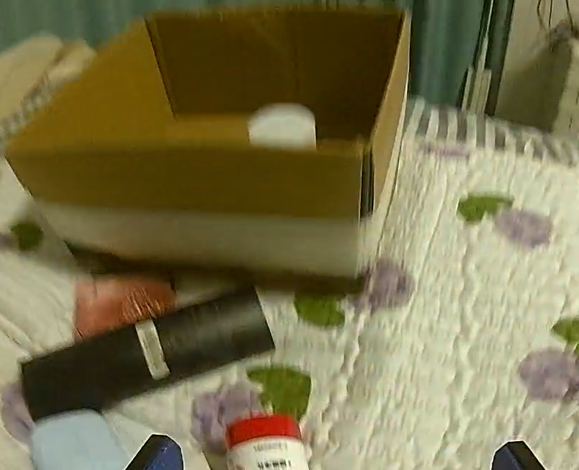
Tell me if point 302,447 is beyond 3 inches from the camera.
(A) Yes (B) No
(A)
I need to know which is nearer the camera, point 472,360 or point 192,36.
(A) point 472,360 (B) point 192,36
(A)
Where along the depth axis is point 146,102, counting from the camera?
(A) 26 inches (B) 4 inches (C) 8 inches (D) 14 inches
(D)
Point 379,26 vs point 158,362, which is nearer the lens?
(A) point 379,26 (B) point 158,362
(B)
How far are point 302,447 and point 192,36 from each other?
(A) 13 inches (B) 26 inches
(A)
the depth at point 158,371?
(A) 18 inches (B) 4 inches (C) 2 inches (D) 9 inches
(D)
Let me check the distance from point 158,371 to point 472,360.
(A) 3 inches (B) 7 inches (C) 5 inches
(B)
